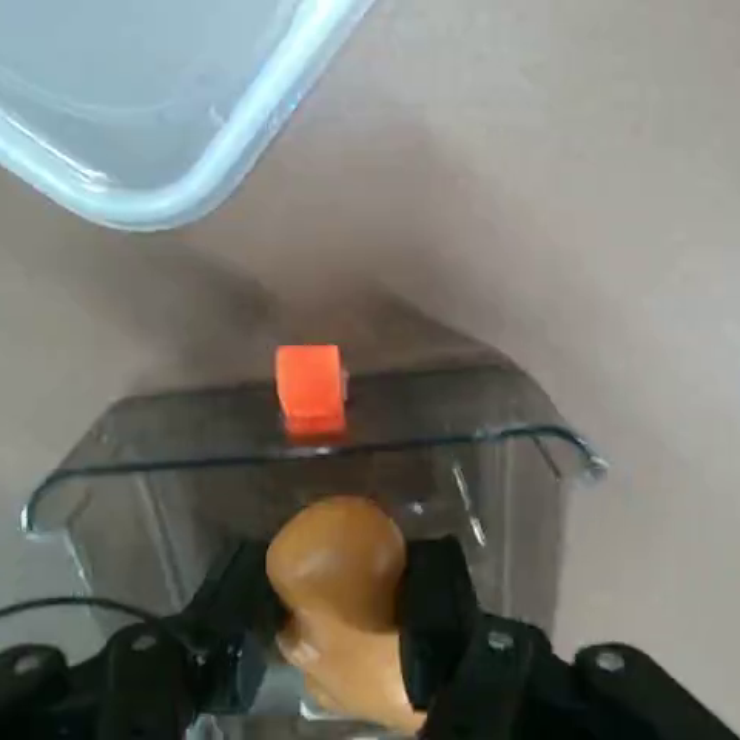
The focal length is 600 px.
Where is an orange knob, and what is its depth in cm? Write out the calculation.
Position in the image: (309, 387)
Edge pixels: (309, 346), (314, 440)
Size in the image = √((314 - 309)² + (440 - 346)²) = 94 px
True size ≈ 2.3 cm
Depth = focal length × true size / size in the image = 600 × 2.3 / 94 = 14.7 cm
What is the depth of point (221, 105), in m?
0.14
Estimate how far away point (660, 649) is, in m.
0.23
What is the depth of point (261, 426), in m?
0.15
